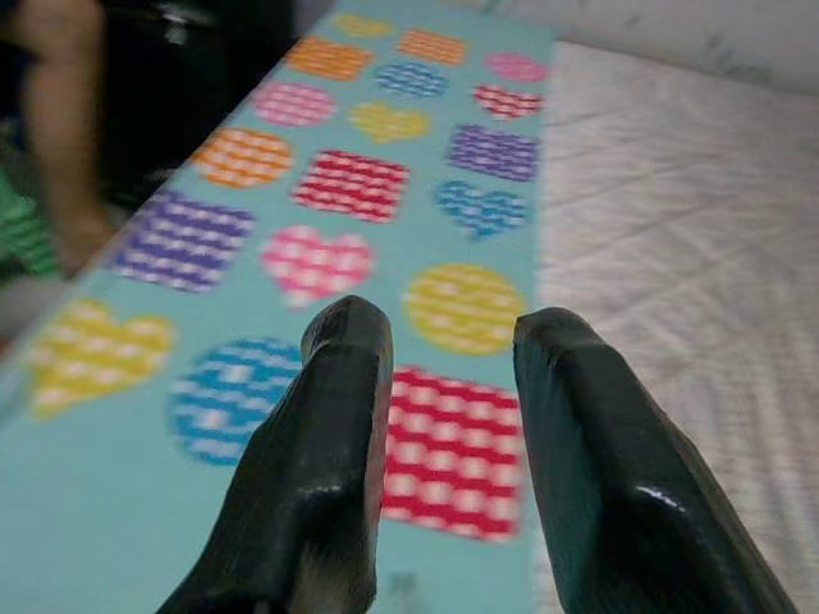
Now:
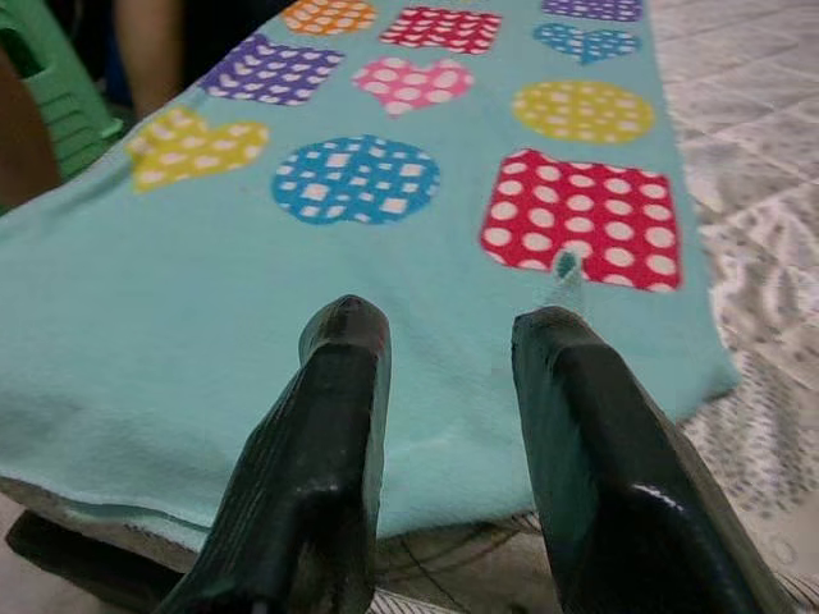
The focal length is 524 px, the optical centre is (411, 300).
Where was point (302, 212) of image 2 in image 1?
[199, 448]
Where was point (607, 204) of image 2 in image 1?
[468, 433]
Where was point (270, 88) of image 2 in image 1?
[176, 266]
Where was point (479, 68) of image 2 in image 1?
[380, 243]
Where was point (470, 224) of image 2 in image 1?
hidden
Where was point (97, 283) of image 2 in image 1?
out of view
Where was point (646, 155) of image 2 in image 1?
[508, 371]
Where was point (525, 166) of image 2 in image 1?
[404, 385]
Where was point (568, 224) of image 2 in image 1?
[433, 459]
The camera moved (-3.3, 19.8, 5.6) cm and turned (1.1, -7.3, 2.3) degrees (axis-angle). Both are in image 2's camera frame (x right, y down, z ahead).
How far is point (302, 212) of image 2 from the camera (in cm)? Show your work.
Match in image 1: (199, 448)
Lens distortion: small
With the camera's turn undone = (199, 448) rotated by (-1.1, 7.3, -2.3) degrees = (278, 459)
Shift in y = 459 − 212 = 247 px
Pixels from centre = 459 − 300 = 159 px
Depth = (focal length × move down − pixels from centre × move ahead) ÷ shift = (524 × 19.8 − 159 × 5.6) ÷ 247 = (10375.2 − 890.4) ÷ 247 = 9484.8 ÷ 247 = 38.4 cm
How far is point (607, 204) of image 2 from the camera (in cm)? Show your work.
Match in image 1: (468, 433)
Lens distortion: small
With the camera's turn undone = (468, 433) rotated by (-1.1, 7.3, -2.3) degrees = (543, 443)
Shift in y = 443 − 204 = 239 px
Pixels from centre = 443 − 300 = 143 px
Depth = (focal length × move down − pixels from centre × move ahead) ÷ shift = (524 × 19.8 − 143 × 5.6) ÷ 239 = (10375.2 − 800.8) ÷ 239 = 9574.4 ÷ 239 = 40.1 cm
